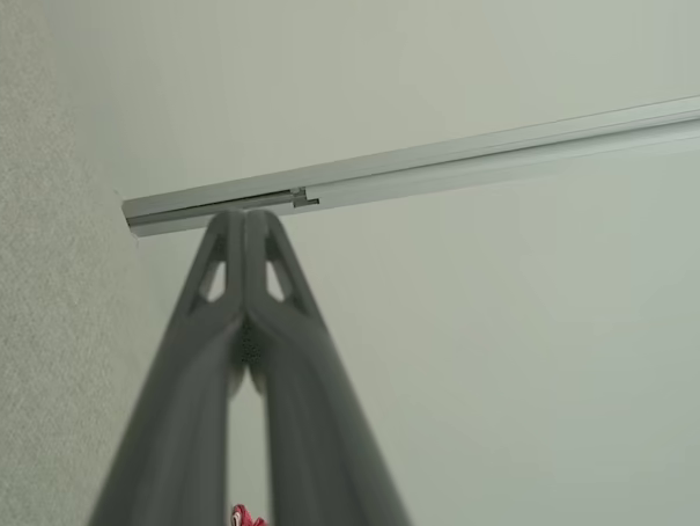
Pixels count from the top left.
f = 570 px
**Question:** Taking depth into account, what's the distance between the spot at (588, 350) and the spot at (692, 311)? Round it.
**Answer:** 15 cm

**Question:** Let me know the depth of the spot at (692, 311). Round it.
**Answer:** 92 cm

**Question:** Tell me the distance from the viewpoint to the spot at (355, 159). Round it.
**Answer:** 74 cm

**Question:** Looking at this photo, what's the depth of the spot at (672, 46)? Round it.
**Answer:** 70 cm

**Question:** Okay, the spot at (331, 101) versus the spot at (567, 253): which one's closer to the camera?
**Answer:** The spot at (331, 101)

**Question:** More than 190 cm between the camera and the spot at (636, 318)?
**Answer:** No

